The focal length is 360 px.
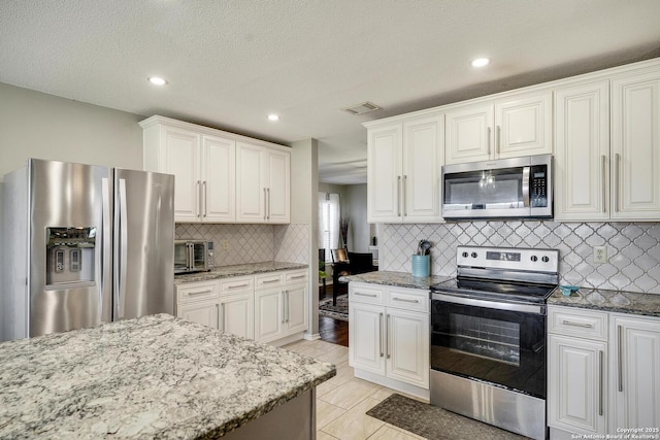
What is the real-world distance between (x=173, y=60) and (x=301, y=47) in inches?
33.7

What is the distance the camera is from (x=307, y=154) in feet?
14.5

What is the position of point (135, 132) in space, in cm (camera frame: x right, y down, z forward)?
(-183, -83, 340)

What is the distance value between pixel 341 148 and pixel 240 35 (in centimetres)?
300

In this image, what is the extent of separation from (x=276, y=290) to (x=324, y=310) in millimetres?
2005

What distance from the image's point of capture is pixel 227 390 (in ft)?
3.26

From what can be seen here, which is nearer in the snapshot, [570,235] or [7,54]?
[7,54]

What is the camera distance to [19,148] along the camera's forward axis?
8.97 feet

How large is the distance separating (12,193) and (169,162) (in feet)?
3.74

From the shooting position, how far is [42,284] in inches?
88.1

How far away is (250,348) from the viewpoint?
1343mm

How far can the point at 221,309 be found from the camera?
342 centimetres

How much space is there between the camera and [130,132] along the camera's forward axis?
337 centimetres

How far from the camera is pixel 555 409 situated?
87.0 inches

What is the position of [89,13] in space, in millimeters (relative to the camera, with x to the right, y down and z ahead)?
(-1222, -1047, 1831)

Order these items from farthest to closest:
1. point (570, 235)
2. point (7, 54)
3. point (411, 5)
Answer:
1. point (570, 235)
2. point (7, 54)
3. point (411, 5)

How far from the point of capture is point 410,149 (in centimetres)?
315

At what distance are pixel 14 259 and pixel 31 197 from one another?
0.55 meters

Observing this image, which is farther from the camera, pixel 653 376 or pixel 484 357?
pixel 484 357

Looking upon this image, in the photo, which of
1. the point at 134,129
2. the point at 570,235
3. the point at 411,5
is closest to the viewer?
the point at 411,5

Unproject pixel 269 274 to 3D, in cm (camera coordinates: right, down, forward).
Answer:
(-65, 59, 391)

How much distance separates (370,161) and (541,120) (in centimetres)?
141

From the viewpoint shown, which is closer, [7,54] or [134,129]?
[7,54]
